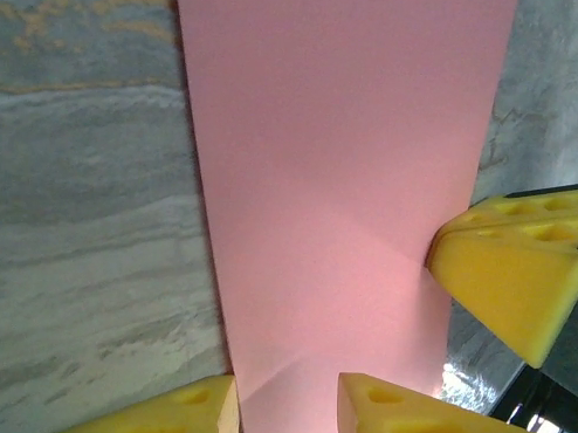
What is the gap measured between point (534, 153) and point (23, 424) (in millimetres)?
193

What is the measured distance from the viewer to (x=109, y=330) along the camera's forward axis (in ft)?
0.220

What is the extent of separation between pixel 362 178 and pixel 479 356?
0.559 feet

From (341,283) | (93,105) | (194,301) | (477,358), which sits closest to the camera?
(93,105)

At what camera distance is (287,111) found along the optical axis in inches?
3.13

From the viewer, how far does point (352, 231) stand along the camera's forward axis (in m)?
0.107

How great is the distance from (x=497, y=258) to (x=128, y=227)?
0.102 meters

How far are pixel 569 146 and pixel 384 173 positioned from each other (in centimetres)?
16.5

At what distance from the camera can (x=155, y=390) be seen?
0.253 feet

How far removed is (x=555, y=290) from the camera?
117mm

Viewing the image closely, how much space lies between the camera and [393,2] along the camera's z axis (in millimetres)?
91

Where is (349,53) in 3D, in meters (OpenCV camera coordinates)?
(0.011, -0.030, 0.086)

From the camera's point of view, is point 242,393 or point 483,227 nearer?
point 242,393

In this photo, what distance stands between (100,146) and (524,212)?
0.443ft

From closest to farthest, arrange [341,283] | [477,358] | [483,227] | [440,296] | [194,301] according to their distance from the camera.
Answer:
[194,301], [341,283], [483,227], [440,296], [477,358]

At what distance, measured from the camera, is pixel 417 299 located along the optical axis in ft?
0.484

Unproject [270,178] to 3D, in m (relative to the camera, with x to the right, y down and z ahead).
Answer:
(-0.003, -0.007, 0.082)

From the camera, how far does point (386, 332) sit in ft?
0.457

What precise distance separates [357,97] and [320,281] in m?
0.040

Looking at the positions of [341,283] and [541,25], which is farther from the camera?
[541,25]

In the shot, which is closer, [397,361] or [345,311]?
[345,311]

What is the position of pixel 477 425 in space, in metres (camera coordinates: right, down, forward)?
(0.028, 0.031, 0.068)

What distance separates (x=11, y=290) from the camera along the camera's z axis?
0.180ft
